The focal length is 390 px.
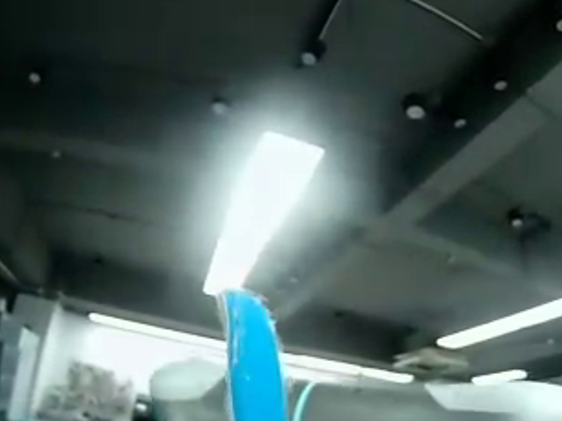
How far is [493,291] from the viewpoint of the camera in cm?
313.9

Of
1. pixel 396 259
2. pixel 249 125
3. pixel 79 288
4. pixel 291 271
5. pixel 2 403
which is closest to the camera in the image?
pixel 2 403

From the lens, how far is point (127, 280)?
4.185m

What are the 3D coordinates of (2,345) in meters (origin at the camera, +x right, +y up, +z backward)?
(-1.323, -0.553, -1.404)

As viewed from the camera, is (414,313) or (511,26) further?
(414,313)

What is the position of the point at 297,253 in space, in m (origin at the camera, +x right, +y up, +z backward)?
(0.142, -0.369, -3.323)

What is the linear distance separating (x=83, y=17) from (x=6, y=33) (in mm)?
553

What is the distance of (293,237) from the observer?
312.3 centimetres

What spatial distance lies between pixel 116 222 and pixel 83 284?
1346mm

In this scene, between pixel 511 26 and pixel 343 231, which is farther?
pixel 343 231

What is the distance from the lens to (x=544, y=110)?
1.341 m

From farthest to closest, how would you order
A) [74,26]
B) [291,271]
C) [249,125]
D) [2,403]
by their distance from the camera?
[291,271] → [249,125] → [74,26] → [2,403]

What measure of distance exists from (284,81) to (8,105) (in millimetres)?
1888

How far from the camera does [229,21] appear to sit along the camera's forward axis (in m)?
1.714

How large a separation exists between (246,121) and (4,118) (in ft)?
5.785

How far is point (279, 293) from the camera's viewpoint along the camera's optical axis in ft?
12.538

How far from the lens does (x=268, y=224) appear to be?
2503 mm

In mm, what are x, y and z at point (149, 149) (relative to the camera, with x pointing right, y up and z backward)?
(-851, 433, -2441)

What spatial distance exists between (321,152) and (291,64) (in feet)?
1.598

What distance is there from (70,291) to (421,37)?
4.224 metres

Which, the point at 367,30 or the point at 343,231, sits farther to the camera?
the point at 343,231

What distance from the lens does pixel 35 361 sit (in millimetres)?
3638

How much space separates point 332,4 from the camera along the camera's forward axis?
5.161 feet
